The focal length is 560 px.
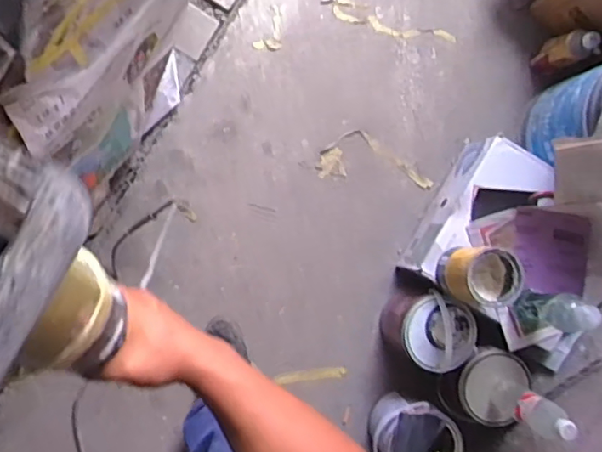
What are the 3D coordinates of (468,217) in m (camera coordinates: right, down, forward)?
(0.356, -0.017, 1.200)

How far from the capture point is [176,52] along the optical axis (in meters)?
1.234

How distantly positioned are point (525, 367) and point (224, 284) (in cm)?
68.7

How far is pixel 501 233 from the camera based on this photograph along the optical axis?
118.8cm

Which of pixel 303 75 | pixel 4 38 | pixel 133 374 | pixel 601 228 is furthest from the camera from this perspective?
pixel 303 75

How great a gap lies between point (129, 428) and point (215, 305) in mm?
328

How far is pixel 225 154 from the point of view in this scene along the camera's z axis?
4.121 ft

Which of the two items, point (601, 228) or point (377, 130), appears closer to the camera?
point (601, 228)

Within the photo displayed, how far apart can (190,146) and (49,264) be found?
1038 mm

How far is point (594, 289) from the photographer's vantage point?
46.28 inches

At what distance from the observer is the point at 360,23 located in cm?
130.5

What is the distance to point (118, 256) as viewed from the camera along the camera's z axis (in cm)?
119.9

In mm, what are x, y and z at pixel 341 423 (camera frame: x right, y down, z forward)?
(96, 467, 1330)

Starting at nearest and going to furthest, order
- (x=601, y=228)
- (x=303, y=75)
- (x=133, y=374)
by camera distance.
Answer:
1. (x=133, y=374)
2. (x=601, y=228)
3. (x=303, y=75)

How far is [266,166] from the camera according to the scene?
4.221 ft

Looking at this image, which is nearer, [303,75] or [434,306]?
[434,306]

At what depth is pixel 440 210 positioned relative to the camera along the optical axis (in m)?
1.267

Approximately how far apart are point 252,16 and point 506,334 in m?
0.896

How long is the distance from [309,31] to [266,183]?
0.358 meters

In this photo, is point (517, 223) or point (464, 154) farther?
point (464, 154)

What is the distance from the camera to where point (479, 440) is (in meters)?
1.260

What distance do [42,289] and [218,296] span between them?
104.5cm

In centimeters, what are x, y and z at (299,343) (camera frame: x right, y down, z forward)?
(-0.3, 27.2, 129.7)
